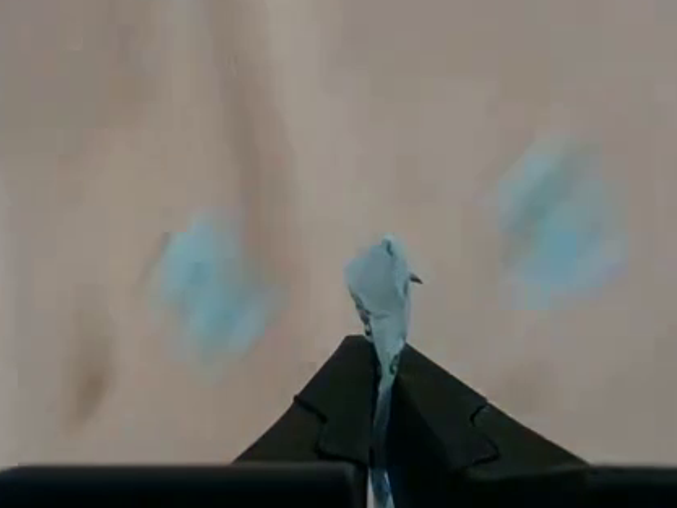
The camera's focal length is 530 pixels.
How far would I have to move to get from pixel 271,362 to pixel 203,39 in a straight line? Give it in cm.
=> 15.2
Using depth, how far is pixel 356,34 from pixel 638,73? Give it in cm.
=> 11.7
If you measured straight from pixel 106,429 to pixel 275,23 with a ruler, what would you get? Give it in cm.
=> 19.4
So how far away from us is pixel 604,44 in this picture? Give it in cm.
=> 22.0
From this vantage point, how far off is pixel 356,34? Give it in cm.
=> 23.5
Checking: how far is pixel 271,362 from my camera right now? Give it in cm.
=> 21.3
